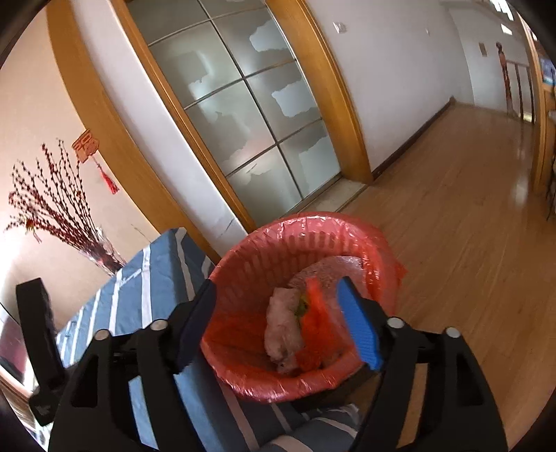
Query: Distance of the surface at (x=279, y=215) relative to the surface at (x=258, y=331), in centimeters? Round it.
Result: 128 centimeters
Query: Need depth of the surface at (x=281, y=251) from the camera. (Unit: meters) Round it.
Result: 0.39 meters
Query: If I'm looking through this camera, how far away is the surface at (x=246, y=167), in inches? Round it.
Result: 53 inches
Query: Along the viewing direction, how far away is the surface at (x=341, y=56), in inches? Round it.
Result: 41 inches
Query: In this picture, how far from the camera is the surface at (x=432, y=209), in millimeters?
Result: 1100 millimeters
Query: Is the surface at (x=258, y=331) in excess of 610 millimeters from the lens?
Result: no
